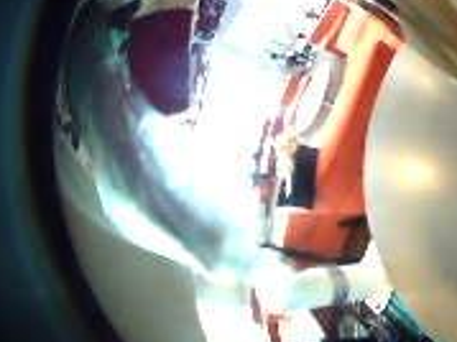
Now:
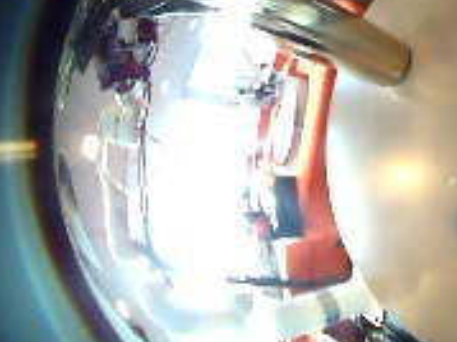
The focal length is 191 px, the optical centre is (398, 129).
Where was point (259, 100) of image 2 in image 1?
[290, 68]
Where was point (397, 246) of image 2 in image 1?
[431, 237]
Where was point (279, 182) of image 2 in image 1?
[301, 151]
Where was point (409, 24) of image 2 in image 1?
out of view
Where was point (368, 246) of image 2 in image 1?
[398, 232]
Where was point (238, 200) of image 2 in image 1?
[248, 159]
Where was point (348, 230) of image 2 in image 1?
[377, 212]
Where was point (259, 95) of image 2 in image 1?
[290, 63]
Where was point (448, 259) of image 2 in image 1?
out of view
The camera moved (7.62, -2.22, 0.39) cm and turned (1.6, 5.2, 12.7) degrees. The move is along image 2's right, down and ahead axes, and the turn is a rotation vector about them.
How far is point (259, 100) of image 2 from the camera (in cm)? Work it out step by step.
Same point in image 1: (290, 68)
Lens distortion: too large to triangulate
Depth ~ 440.5 cm
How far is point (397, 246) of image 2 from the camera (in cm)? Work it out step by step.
Same point in image 1: (431, 237)
Lens distortion: too large to triangulate
Depth ~ 30.9 cm
